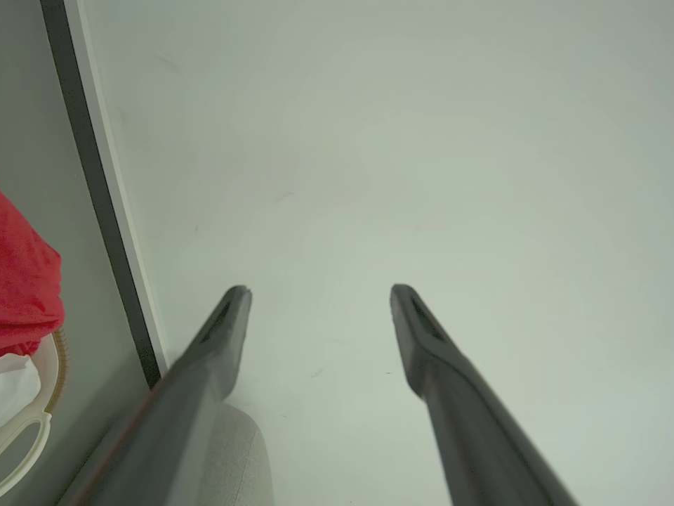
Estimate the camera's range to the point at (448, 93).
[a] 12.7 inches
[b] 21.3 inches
[b]

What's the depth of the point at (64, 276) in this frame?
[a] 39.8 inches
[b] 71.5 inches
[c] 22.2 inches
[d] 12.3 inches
[c]

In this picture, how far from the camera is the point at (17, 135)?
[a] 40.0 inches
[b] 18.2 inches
[b]

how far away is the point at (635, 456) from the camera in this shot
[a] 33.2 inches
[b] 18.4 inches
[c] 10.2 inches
[a]

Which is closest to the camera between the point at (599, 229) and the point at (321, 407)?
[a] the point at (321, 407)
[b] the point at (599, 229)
[b]

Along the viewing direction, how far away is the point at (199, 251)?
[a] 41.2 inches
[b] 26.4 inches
[b]

